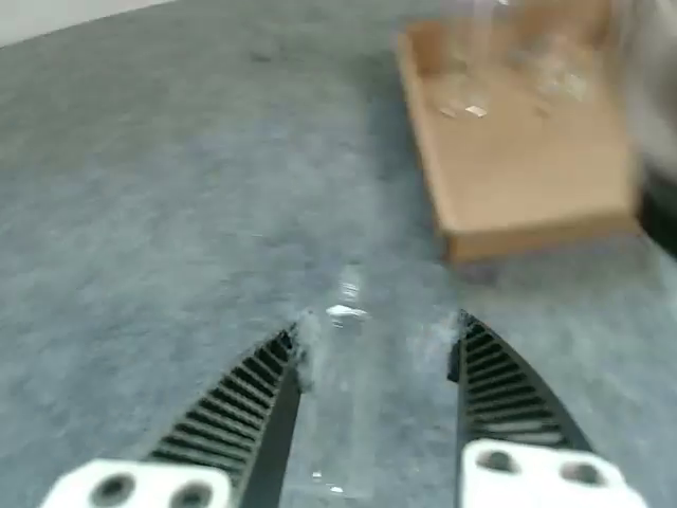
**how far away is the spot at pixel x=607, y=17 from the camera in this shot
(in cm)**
30.2

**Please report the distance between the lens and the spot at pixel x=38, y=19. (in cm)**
42.1

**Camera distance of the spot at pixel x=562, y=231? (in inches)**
9.5

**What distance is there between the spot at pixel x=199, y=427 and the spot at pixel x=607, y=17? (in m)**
0.341

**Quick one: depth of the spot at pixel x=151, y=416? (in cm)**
26.6

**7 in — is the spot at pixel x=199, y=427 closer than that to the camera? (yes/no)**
yes

